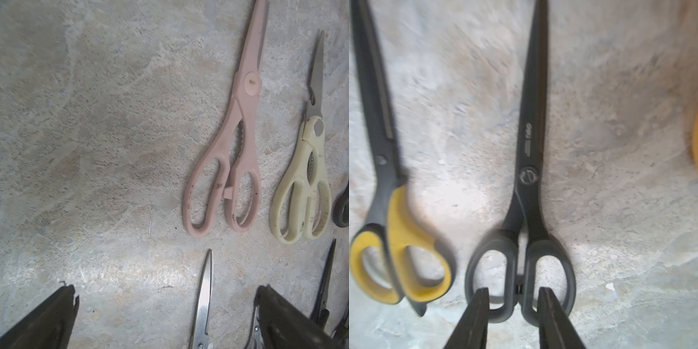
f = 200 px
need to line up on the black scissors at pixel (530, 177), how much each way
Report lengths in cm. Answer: right by 1 centimeter and up by 4 centimeters
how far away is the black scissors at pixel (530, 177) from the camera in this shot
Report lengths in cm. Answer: 11 centimeters
